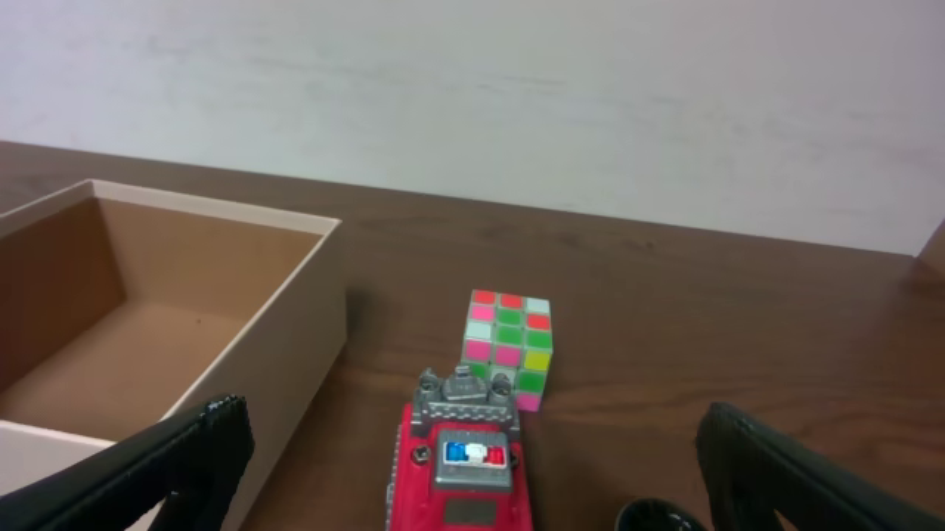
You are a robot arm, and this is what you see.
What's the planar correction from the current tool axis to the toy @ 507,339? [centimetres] 2.3 right / 9.5 down
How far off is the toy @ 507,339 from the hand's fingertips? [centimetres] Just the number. 20.3
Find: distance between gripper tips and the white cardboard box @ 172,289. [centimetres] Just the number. 34.4
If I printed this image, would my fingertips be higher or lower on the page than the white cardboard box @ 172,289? lower
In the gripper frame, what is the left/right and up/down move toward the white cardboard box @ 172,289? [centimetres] 22.4 left / 9.5 down
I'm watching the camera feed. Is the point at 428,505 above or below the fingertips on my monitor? below
